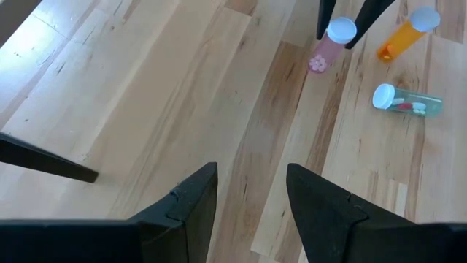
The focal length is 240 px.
1. In a straight line, how far is the pink bottle @ column 341, row 31 from the fingertips, in cm? Tell me briefly.
Approximately 17.9 centimeters.
2. What's the left-right, up-down, front-back correction to get the jaws on the white ribbed cap @ column 425, row 18, in cm? Answer in a sentence.
Go 17.2 centimeters right, 8.2 centimeters up and 15.2 centimeters forward.
